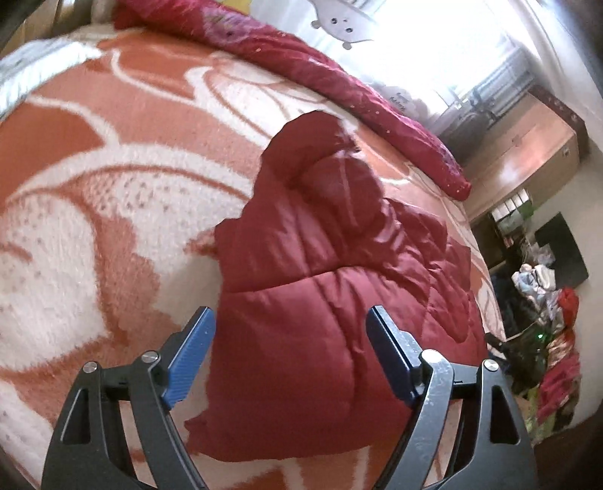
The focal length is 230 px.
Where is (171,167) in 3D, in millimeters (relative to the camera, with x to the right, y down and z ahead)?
(-140, -94, 238)

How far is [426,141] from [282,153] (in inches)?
37.34

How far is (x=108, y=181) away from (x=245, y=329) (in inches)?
8.46

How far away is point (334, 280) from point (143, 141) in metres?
0.28

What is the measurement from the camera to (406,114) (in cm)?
111.4

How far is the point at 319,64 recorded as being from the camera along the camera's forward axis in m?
0.59

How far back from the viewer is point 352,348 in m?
0.13

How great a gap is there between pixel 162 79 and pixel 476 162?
257.8 centimetres

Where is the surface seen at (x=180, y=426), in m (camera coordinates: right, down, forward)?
(-0.085, 0.141, 0.126)

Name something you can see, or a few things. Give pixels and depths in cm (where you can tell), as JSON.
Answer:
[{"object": "jacket", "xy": [339, 271]}, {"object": "bed", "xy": [112, 150], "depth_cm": 20.2}]

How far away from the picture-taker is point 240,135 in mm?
331

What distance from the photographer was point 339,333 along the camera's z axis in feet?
0.44

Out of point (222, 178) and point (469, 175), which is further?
point (469, 175)

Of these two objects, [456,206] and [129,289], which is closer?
[129,289]

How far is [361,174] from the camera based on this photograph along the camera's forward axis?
19.6 cm

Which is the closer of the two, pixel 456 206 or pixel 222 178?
pixel 222 178

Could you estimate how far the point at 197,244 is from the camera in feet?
0.71

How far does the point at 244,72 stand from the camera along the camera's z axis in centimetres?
47.7
